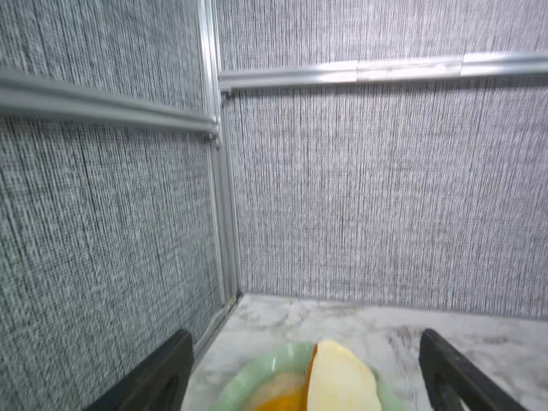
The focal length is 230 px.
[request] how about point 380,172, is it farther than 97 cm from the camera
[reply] no
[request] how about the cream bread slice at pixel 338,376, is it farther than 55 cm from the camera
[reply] no
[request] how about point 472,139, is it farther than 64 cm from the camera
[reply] no
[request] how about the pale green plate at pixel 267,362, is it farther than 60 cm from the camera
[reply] no
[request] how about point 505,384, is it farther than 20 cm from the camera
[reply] yes
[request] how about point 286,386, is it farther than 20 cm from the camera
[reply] yes
